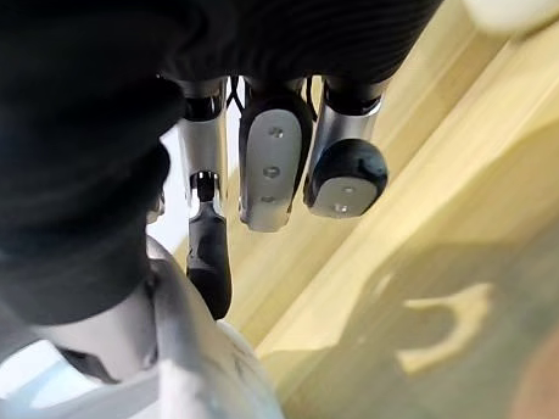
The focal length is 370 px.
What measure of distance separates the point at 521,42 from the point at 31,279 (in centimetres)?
20.0

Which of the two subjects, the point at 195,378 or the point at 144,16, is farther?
the point at 195,378

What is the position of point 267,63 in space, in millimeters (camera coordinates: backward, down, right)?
(-72, -29, -3)

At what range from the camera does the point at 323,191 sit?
11.0cm

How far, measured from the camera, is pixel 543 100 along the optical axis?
12.1 centimetres

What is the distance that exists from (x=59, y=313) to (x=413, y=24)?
0.082 m

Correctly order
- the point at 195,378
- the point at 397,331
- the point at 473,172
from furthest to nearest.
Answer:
the point at 473,172 > the point at 397,331 > the point at 195,378

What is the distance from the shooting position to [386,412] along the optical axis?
0.065m

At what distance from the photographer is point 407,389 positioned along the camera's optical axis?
0.064 meters

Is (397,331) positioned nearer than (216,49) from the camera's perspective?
No

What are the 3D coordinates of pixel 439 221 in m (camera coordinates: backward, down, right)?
(-0.127, 0.004, 0.052)

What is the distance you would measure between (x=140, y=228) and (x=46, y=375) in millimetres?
114

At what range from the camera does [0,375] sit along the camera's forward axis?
0.126 metres

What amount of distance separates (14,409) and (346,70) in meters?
0.157

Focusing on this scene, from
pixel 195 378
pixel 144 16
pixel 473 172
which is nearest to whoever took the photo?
pixel 144 16

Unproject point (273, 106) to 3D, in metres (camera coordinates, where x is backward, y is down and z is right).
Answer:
(-0.090, -0.025, -0.002)

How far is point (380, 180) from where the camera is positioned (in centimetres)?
10.4

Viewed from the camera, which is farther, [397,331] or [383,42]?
[397,331]

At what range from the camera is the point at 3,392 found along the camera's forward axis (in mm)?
125

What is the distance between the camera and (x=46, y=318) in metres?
0.062

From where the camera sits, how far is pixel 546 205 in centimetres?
6.6

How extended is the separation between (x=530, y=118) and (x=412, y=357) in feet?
0.305
